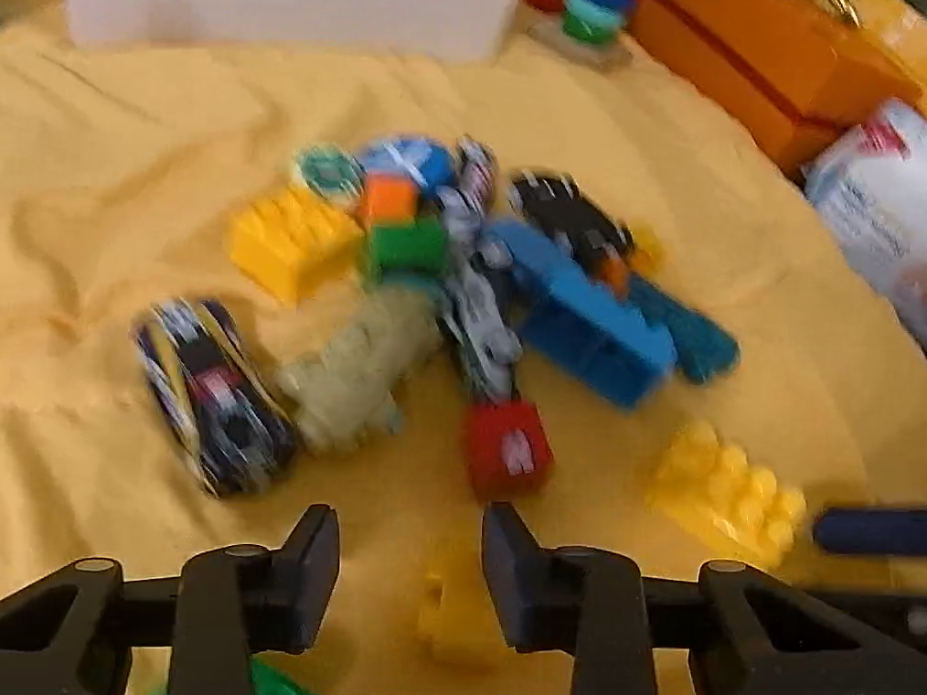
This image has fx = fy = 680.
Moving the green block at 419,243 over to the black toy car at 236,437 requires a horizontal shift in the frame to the left.
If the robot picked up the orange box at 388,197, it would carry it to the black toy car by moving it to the left in the frame.
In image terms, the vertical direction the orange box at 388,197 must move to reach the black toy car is down.
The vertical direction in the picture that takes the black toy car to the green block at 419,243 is up.
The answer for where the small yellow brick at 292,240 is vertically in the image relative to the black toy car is up.
